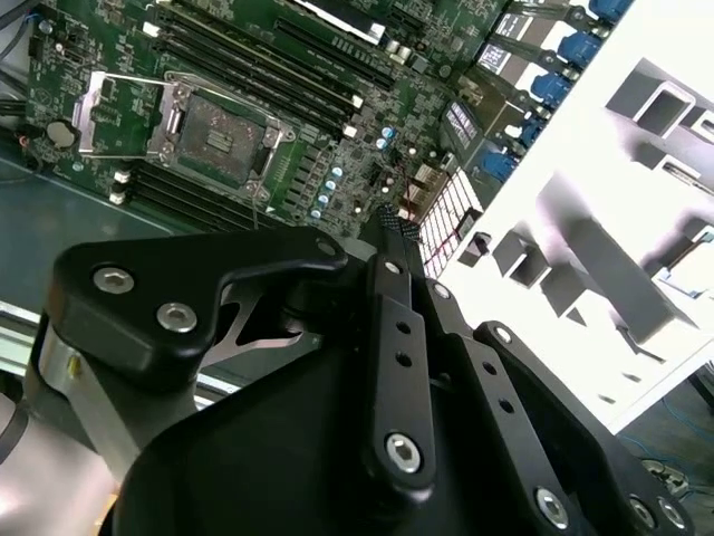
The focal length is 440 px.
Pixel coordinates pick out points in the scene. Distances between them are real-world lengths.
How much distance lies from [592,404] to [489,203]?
1.390 feet

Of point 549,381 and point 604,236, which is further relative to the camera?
point 604,236

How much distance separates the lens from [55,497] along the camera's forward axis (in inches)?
14.88

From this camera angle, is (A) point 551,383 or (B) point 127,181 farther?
(B) point 127,181

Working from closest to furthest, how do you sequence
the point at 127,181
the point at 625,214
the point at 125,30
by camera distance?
the point at 125,30, the point at 127,181, the point at 625,214

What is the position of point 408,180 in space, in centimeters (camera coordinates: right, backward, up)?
(4.2, -34.6, 6.7)

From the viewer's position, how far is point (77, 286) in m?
0.070

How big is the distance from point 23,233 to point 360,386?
346mm

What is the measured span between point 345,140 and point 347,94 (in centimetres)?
3.5

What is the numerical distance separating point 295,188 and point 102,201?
0.165 meters

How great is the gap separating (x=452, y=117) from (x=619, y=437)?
1953 millimetres

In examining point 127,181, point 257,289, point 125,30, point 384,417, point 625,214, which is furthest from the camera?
point 625,214

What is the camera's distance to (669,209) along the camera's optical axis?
37.5 centimetres

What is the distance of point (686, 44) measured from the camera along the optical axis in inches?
12.28

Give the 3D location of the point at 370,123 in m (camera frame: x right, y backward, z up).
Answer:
(0.012, -0.333, 0.107)

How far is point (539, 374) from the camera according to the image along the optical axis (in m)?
0.104

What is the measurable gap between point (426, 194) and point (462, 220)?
0.116 metres

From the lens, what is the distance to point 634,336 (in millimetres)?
284

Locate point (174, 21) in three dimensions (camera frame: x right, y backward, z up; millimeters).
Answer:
(-122, -297, 166)

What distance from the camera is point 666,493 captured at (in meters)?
0.083

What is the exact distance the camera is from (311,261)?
4.13 inches

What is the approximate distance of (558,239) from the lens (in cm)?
39.6

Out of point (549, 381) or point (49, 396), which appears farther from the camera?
point (549, 381)
